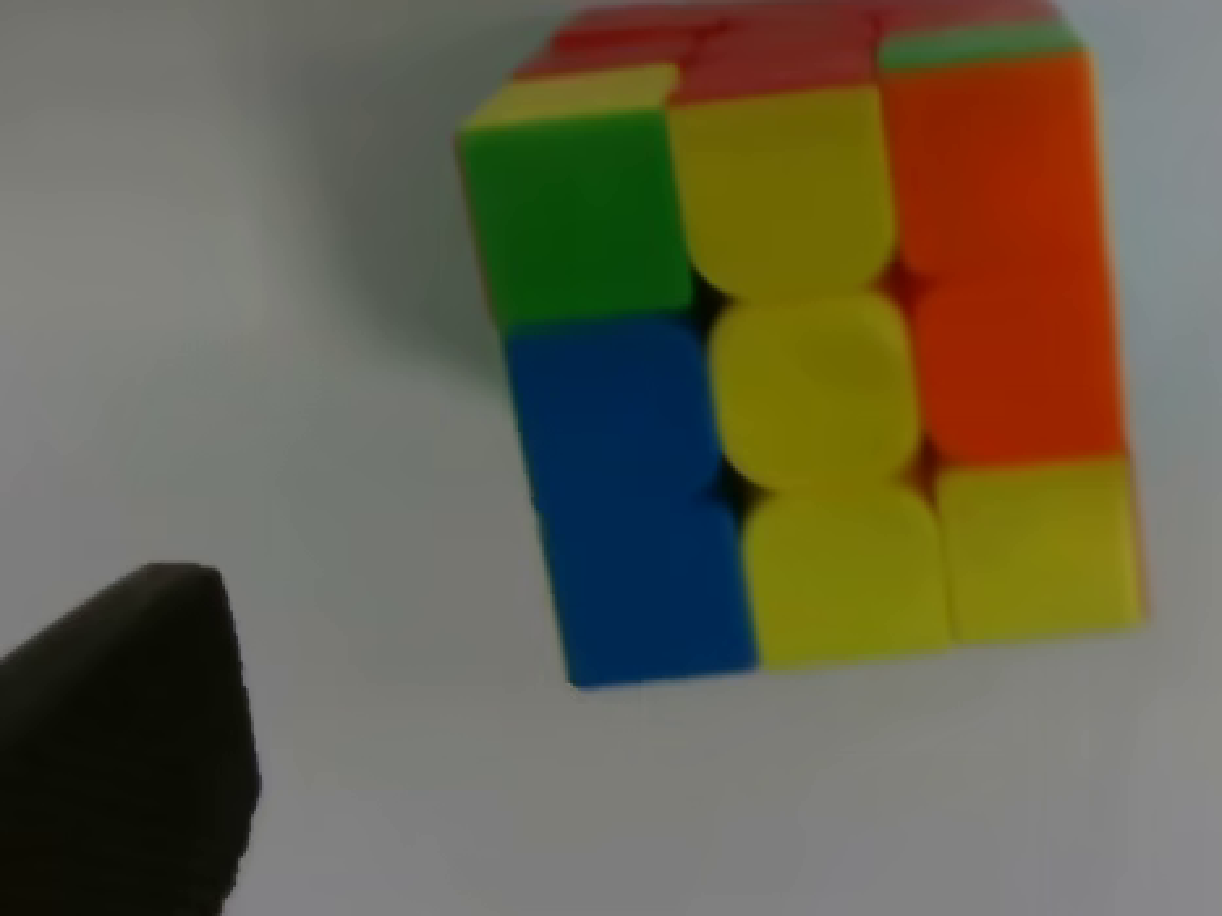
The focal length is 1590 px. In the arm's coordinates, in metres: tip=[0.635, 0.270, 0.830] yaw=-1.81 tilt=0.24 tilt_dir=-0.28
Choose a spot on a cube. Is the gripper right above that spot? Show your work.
Cube: pixel (812, 370)
Where the gripper would land: (881, 545)
Gap right in the image: about -0.006 m
Gap up in the image: about 0.017 m
Image right, in the arm's axes = (cos(yaw), sin(yaw)) = (cos(-1.81), sin(-1.81)) = (-0.237, -0.972)
Image up, in the arm's axes = (-sin(yaw), cos(yaw)) = (0.972, -0.237)
Move = gap right * image right + gap up * image up = -0.006 * (-0.237, -0.972) + 0.017 * (0.972, -0.237) = (0.018, 0.002) m
Target = tip + move = (0.635, 0.270) + (0.018, 0.002) = (0.653, 0.272) m
Length of the move = sqrt(0.018^2 + 0.002^2) = 0.018 m
Lined up (within 0.02 m)? 0.018 < 0.02, so yes
